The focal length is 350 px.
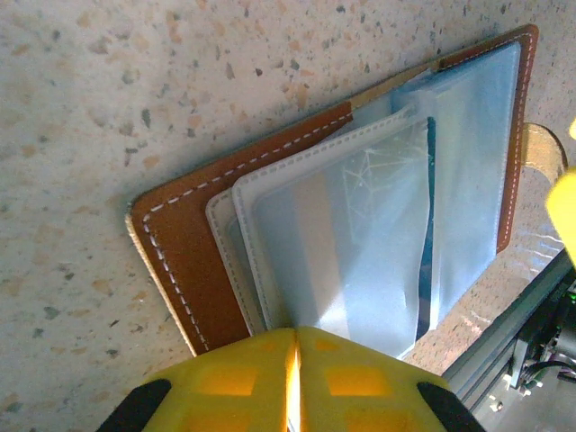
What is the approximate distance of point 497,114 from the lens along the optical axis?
0.416 ft

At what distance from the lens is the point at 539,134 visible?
6.04 inches

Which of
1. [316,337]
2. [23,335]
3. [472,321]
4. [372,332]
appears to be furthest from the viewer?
[472,321]

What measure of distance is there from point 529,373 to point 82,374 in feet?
1.445

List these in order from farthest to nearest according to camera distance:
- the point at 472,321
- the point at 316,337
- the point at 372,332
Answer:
the point at 472,321 > the point at 372,332 > the point at 316,337

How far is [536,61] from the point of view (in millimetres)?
171

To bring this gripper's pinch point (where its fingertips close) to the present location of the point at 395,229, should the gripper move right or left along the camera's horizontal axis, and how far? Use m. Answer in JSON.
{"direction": "right", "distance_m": 0.030}

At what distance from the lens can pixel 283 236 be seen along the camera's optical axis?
3.09 inches

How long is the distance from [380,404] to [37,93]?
7.1 cm

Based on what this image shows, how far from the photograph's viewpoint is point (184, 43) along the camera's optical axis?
0.062 metres

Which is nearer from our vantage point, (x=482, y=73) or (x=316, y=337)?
(x=316, y=337)

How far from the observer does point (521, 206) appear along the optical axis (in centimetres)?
21.8

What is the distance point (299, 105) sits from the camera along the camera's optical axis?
0.083 meters

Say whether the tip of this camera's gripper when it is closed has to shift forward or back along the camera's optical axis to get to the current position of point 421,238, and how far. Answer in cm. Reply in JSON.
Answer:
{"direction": "forward", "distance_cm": 1.9}

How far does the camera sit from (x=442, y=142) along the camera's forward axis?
106mm

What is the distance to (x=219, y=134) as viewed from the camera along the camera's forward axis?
72mm

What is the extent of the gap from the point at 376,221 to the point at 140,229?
60 millimetres

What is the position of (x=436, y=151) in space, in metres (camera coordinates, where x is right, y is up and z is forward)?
(0.045, 0.019, 0.105)

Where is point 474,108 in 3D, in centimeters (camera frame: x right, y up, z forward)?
(6.2, 3.5, 11.4)

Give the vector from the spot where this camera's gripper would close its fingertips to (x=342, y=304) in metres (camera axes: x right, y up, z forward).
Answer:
(0.014, 0.009, 0.005)

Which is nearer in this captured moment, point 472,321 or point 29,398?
point 29,398

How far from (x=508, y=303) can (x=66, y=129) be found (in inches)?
11.82

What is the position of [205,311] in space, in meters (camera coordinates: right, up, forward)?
(-0.018, -0.021, 0.075)

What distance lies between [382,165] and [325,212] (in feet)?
0.069

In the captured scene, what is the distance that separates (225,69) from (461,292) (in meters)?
0.137

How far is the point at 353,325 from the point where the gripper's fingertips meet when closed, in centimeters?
2.1

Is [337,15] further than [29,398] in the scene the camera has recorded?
Yes
